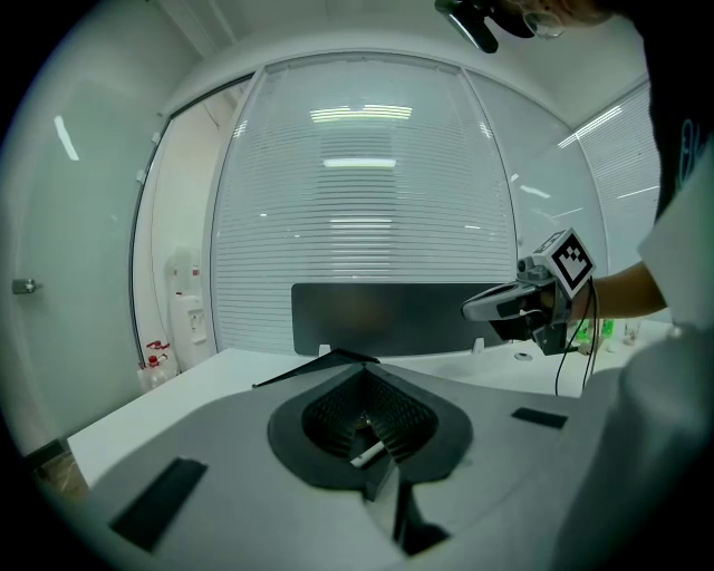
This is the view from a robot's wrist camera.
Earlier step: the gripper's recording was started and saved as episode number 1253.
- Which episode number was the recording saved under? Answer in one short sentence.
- The recording was saved as episode number 1253.
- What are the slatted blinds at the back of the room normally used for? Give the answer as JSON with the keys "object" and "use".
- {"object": "blinds", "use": "blocking light and giving privacy"}
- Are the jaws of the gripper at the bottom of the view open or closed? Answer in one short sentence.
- The gripper's jaws look open, with a gap between them.
- Measure the straight-line distance from point (495, 310) to point (337, 242). I need it in cm.
- Around 47.1 cm
- From the camera, how far is point (248, 152) in cm?
- Around 53.2 cm
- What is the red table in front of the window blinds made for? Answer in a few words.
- The table is white, not red.
- If I'm looking through this camera, how far away is the dark partition panel at pixel (391, 318) in cm?
- Around 50.9 cm
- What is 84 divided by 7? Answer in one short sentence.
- 84 divided by 7 is 12.
